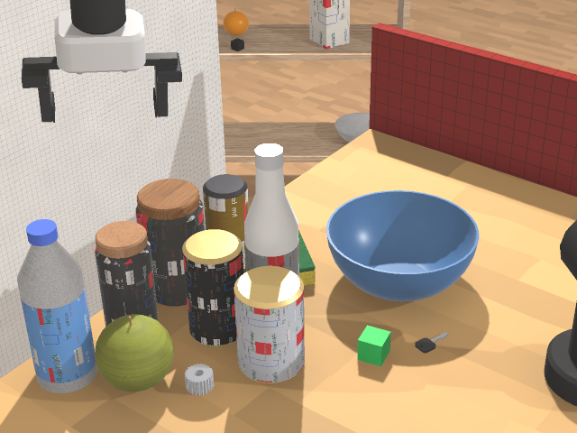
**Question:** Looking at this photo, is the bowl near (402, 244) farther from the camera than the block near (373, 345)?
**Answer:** yes

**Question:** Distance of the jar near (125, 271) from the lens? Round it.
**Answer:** 4 ft

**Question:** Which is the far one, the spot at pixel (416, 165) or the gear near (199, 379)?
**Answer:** the spot at pixel (416, 165)

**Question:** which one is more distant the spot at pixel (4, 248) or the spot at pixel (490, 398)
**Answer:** the spot at pixel (4, 248)

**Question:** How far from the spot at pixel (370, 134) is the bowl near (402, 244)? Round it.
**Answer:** 1 ft

